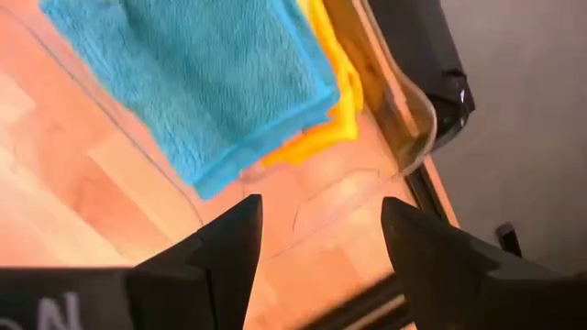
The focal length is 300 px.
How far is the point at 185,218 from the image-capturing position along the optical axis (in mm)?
291

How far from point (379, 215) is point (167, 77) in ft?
0.825

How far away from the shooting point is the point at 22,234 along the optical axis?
267 millimetres

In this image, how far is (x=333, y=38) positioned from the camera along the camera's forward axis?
0.755ft

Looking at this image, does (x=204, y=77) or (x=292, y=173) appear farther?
(x=292, y=173)

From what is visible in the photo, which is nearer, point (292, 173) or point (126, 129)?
point (126, 129)

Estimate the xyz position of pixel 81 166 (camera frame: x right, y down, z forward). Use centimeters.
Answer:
(-18.5, 0.2, 25.7)

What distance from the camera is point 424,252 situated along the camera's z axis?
0.249 ft

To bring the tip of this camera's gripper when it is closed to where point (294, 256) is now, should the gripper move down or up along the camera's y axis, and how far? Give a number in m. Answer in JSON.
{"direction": "down", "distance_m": 0.082}

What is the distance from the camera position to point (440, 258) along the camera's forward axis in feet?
0.226

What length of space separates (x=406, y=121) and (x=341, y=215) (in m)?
0.118

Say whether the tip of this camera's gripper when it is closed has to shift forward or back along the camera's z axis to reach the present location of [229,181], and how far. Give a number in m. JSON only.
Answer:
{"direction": "forward", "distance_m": 0.104}

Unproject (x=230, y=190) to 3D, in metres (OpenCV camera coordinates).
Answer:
(-0.061, 0.025, 0.289)

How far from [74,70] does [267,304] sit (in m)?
0.298

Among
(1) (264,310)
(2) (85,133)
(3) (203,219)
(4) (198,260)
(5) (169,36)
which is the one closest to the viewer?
(4) (198,260)

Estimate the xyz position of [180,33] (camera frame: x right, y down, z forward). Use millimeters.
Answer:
(-74, -86, 194)

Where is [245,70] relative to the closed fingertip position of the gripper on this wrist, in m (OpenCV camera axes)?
(-0.043, -0.081, 0.087)

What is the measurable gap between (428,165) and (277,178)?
0.160 metres

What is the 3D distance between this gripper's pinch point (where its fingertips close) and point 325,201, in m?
0.206

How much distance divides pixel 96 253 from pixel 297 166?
212mm

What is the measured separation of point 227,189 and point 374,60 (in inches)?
7.08

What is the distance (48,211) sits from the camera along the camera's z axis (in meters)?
0.265

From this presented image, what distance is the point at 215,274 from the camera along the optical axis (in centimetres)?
6.5

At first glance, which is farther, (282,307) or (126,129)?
(282,307)

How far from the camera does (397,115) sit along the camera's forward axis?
284mm

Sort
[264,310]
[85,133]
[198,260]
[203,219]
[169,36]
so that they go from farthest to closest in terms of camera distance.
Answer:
[264,310], [203,219], [85,133], [169,36], [198,260]

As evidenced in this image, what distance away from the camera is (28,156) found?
0.247m
